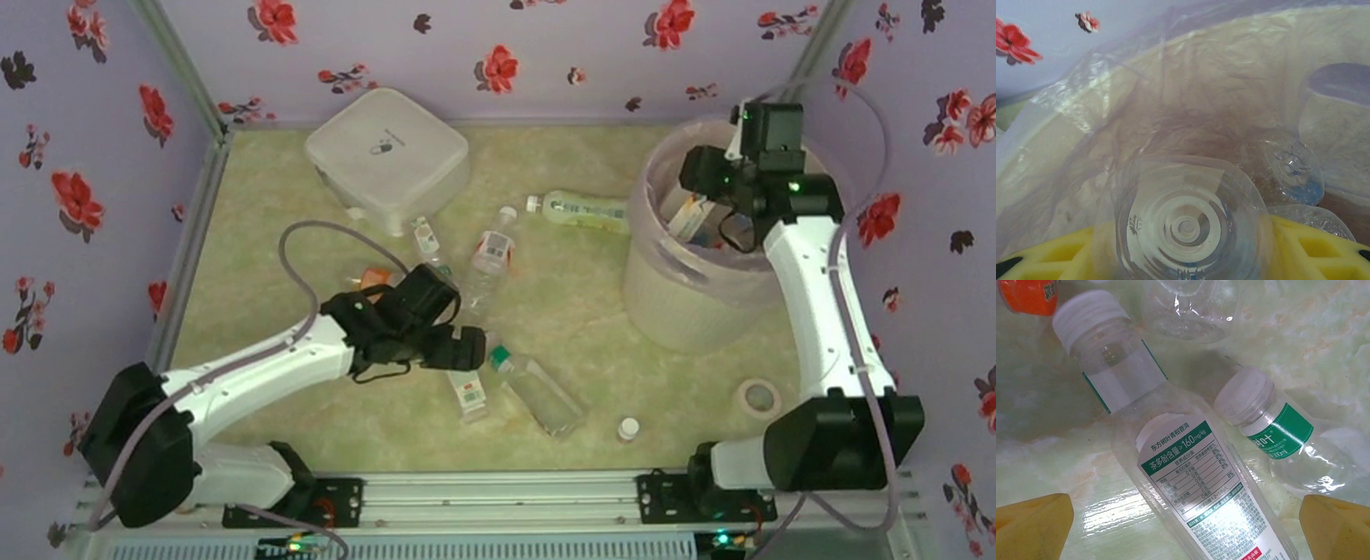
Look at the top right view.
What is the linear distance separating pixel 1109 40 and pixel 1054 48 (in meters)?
0.111

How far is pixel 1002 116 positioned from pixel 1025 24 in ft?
0.748

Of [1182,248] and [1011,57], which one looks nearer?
[1182,248]

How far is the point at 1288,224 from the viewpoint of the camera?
8.0 cm

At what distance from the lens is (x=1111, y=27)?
43.6 cm

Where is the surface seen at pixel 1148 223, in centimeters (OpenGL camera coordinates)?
(-1.3, -3.1, -8.5)

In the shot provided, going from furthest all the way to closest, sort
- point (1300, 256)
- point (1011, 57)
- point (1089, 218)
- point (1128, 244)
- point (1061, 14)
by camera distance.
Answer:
point (1011, 57), point (1061, 14), point (1089, 218), point (1128, 244), point (1300, 256)

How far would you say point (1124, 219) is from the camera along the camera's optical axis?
0.084 metres

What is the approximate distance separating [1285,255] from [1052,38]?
1.703 ft

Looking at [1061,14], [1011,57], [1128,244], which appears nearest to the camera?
[1128,244]

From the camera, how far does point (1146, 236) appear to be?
0.272 ft

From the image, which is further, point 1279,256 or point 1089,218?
point 1089,218

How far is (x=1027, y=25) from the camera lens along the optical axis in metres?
0.403

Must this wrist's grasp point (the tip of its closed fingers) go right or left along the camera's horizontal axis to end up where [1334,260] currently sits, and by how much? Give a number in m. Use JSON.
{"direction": "right", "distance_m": 0.037}

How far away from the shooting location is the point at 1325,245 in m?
0.068

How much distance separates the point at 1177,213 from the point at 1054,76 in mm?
550

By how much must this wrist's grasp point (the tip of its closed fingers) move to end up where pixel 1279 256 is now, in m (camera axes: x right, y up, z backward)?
(0.027, 0.002, 0.025)

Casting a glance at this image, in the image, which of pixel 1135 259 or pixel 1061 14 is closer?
pixel 1135 259

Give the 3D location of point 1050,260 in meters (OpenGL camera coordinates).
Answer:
(-0.040, -0.036, -0.067)

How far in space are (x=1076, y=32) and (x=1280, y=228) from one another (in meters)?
0.491

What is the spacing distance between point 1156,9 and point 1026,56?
282 millimetres

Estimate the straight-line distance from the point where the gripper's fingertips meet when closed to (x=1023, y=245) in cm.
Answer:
8.9

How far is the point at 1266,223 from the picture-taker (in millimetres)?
83

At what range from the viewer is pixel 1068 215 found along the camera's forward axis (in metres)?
0.130

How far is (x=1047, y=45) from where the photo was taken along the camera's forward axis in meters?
0.444

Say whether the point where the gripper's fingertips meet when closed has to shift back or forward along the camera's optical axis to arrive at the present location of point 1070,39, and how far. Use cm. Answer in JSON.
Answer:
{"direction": "forward", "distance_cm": 35.1}

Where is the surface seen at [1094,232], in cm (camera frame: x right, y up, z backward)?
(-3.1, -3.2, -7.8)
